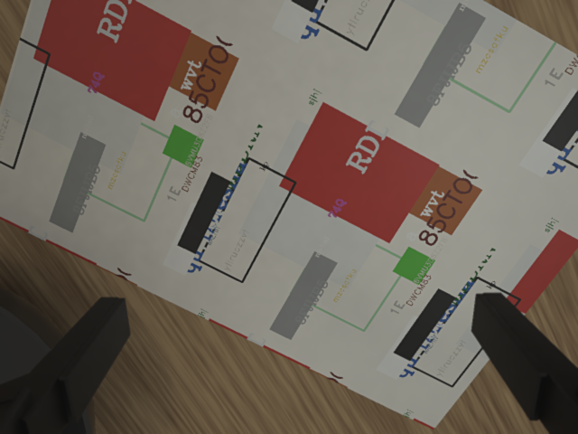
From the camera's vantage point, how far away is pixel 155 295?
25.9 cm

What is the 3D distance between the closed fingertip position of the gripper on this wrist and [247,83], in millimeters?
129

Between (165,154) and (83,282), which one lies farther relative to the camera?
(83,282)

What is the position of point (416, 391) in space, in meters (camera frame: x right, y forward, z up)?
(0.075, 0.266, -0.103)

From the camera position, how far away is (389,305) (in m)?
0.250

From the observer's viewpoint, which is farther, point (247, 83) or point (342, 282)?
point (342, 282)

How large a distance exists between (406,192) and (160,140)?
12.9 cm

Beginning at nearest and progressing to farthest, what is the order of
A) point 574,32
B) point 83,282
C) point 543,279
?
1. point 574,32
2. point 543,279
3. point 83,282

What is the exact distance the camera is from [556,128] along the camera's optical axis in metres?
0.216

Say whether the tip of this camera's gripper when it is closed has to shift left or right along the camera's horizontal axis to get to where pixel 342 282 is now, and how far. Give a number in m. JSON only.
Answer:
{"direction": "right", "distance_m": 0.026}

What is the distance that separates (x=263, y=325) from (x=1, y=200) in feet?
0.527

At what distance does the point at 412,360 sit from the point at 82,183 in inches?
8.20

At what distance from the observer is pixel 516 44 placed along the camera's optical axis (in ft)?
0.676

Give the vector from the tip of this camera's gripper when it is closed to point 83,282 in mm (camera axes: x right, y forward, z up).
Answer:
(-121, 126, -9)

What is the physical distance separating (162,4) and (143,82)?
37mm

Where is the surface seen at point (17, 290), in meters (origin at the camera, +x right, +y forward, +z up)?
(-0.159, 0.265, -0.043)

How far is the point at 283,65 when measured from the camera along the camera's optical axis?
0.216 meters

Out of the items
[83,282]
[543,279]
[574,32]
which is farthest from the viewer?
[83,282]

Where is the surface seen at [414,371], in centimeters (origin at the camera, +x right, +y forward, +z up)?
(7.3, 26.2, -8.9)

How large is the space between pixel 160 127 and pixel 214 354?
0.135 metres

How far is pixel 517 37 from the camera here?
0.205 meters

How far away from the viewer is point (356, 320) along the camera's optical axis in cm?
25.5

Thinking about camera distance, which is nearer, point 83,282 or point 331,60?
point 331,60

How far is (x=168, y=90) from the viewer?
0.223 m

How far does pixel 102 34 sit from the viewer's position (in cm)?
21.8

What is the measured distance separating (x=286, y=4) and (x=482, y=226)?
0.480 ft
